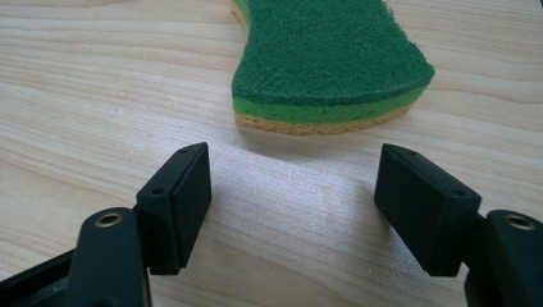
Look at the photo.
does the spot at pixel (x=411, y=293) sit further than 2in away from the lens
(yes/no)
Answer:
Yes.
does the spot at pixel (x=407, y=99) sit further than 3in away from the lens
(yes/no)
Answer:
Yes.
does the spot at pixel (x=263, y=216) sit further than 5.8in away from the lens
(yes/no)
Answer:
No.
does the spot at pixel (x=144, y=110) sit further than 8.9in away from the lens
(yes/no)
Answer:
No.
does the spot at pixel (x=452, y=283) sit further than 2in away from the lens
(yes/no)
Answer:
Yes.
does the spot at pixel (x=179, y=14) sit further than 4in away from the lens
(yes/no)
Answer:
Yes.
